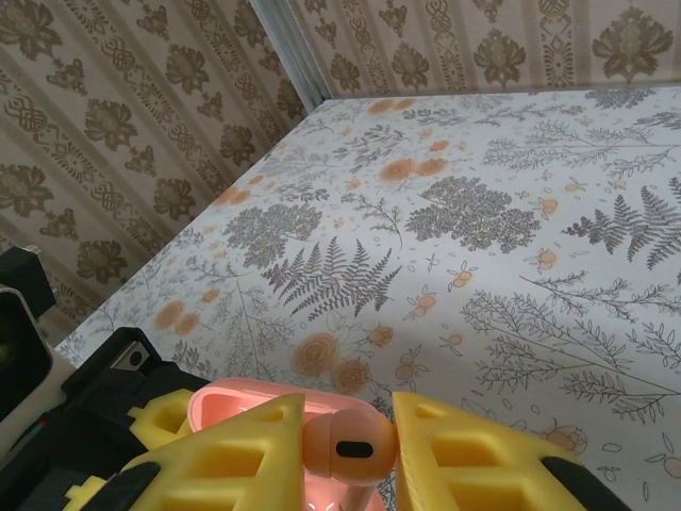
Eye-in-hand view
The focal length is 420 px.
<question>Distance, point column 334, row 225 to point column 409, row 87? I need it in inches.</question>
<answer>12.5 in</answer>
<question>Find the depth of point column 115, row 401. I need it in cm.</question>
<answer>14.5 cm</answer>
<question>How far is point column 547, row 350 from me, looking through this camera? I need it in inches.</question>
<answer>10.3 in</answer>
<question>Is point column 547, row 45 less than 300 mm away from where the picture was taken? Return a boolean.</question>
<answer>false</answer>
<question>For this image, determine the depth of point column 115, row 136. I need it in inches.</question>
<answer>23.0 in</answer>
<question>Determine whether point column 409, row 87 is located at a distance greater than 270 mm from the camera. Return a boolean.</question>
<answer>true</answer>
